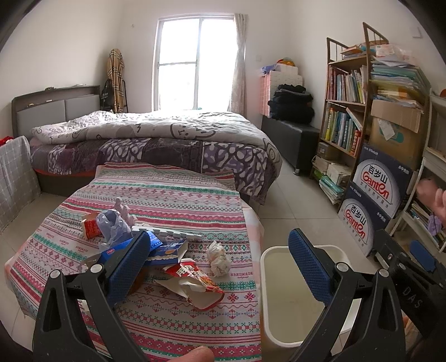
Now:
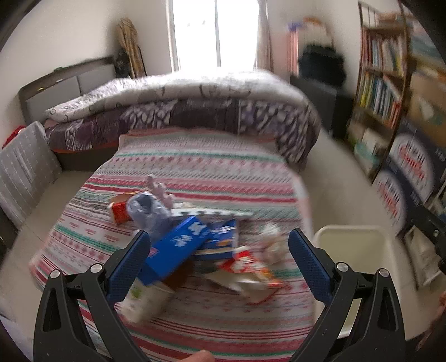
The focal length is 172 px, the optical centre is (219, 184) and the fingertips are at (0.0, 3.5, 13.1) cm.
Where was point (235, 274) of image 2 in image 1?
[179, 278]
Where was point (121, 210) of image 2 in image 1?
[92, 226]
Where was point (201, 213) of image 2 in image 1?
[156, 231]
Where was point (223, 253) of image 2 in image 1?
[170, 259]
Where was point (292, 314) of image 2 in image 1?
[238, 321]
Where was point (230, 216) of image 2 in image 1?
[181, 235]
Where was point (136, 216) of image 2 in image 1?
[103, 227]
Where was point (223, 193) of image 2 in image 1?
[180, 219]
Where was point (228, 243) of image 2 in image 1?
[174, 251]
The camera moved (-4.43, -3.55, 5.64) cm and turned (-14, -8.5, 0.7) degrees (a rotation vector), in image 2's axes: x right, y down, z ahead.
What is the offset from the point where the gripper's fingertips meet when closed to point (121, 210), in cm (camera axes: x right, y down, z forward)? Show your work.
In image 1: (92, 226)
Lens distortion: too large to triangulate
Depth by eye: about 30.9 cm
Right of the camera: about -20.1 cm
Down from the camera: about 5.4 cm
From the fingertips = (right, down, depth) - fingertips = (-20.1, 5.4, 30.9) - (0.0, 3.5, 13.1) = (-20.1, 1.9, 17.8) cm
Is that point where the fingertips would close? no
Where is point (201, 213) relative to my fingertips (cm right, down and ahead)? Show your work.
In image 1: (156, 231)
Lens distortion: too large to triangulate
Depth by eye: about 29.1 cm
Right of the camera = (x - centre x) * depth / focal length = (201 - 219) * 29.1 / 172 = -3.0 cm
Down from the camera = (y - centre y) * depth / focal length = (213 - 184) * 29.1 / 172 = 4.9 cm
From the fingertips = (right, down, depth) - fingertips = (-3.0, 4.9, 29.1) - (0.0, 3.5, 13.1) = (-3.0, 1.4, 16.0) cm
Is that point where the fingertips would close? no
